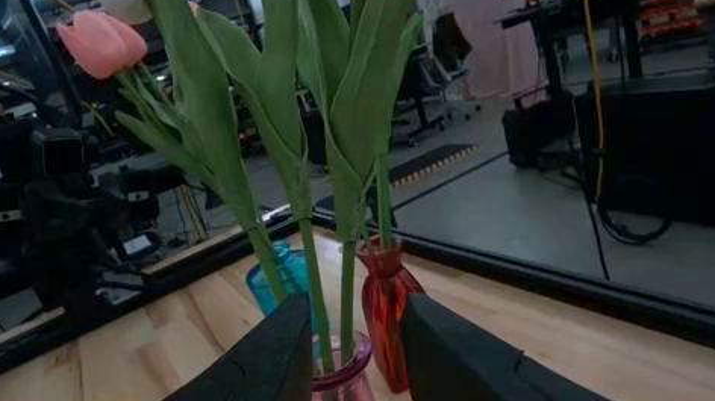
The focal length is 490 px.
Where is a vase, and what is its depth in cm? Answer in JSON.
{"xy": [390, 282], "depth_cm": 35.6}
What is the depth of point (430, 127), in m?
4.988
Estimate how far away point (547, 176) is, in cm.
290.5
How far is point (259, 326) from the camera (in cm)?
8.3
